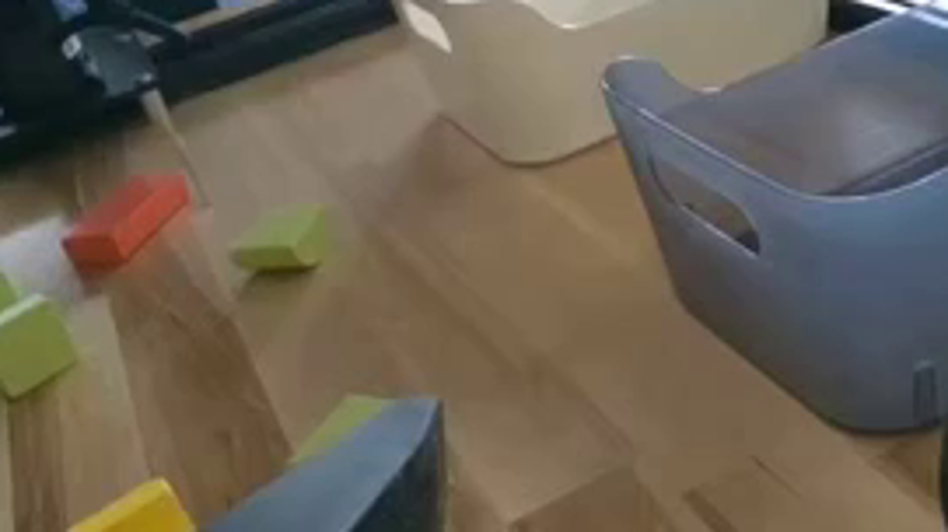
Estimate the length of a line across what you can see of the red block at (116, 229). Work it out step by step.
Real size ≈ 6.4 cm
Edge pixels: (79, 262), (180, 175)
Size in pixels = √((180 - 79)² + (262 - 175)²) = 133 px
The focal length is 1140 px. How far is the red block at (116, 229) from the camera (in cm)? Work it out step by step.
Depth = focal length × real size / size in pixels = 1140 × 6.4 / 133 = 54.9 cm
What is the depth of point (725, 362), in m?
0.36
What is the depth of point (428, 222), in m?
0.49
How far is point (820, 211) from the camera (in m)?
0.28
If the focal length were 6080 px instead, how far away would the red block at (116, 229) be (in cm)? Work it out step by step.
Depth = focal length × real size / size in pixels = 6080 × 6.4 / 133 = 292.6 cm
